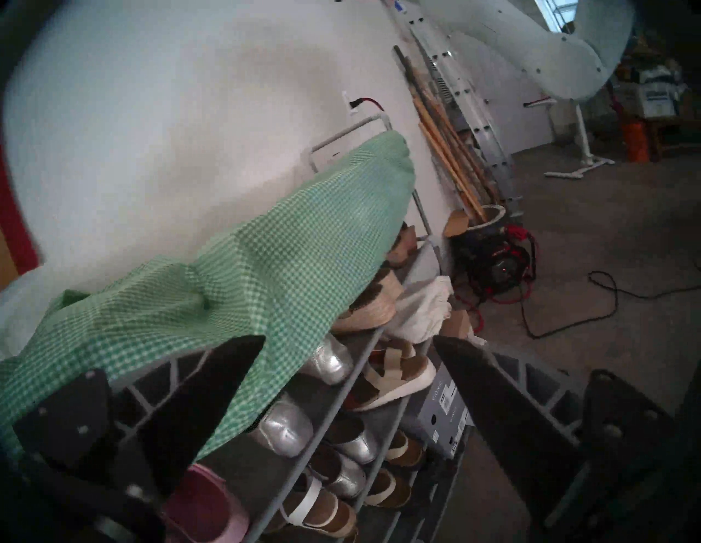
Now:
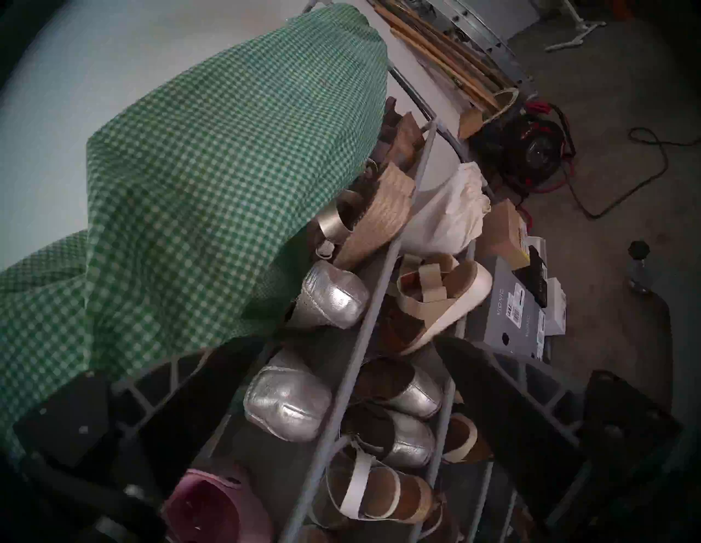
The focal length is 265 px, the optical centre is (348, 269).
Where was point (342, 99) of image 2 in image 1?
[378, 234]
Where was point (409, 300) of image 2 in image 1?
[372, 372]
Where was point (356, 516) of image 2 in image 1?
[300, 523]
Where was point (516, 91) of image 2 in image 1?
[503, 210]
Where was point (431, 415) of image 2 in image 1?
[367, 463]
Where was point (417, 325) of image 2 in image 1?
[373, 391]
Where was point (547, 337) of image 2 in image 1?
[467, 426]
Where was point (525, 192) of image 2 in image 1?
[483, 297]
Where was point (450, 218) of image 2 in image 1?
[418, 316]
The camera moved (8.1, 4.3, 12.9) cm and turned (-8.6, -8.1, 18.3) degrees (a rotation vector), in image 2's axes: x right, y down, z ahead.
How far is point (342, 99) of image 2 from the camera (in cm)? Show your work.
In image 1: (378, 234)
Lens distortion: too large to triangulate
Depth by eye ≈ 26.9 cm
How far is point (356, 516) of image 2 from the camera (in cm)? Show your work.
In image 1: (300, 523)
Lens distortion: too large to triangulate
Depth by eye ≈ 24.3 cm
